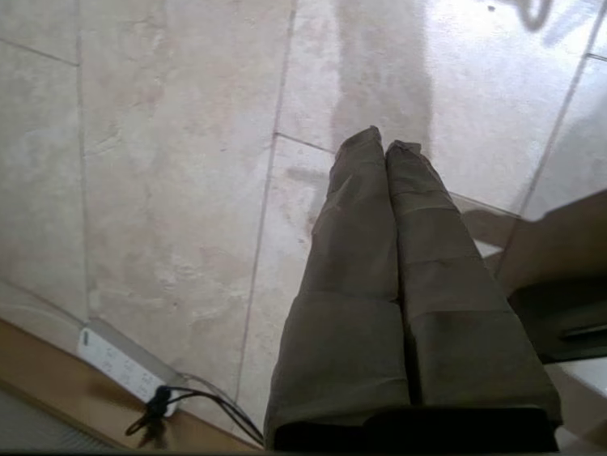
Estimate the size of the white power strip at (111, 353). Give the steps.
Physical size ~ 19.4 cm
Endpoints: (80, 332), (159, 386)
Size in pixels = sqrt((159 - 80)**2 + (386 - 332)**2) = 96 px
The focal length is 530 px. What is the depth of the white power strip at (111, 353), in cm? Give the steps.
Depth = focal length * physical size / size in pixels = 530 * 19.4 / 96 = 107.1 cm
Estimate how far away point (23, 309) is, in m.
1.138
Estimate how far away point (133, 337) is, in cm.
102.5
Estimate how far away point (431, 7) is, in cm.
59.4
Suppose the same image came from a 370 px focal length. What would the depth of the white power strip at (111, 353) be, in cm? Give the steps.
Depth = focal length * physical size / size in pixels = 370 * 19.4 / 96 = 74.8 cm
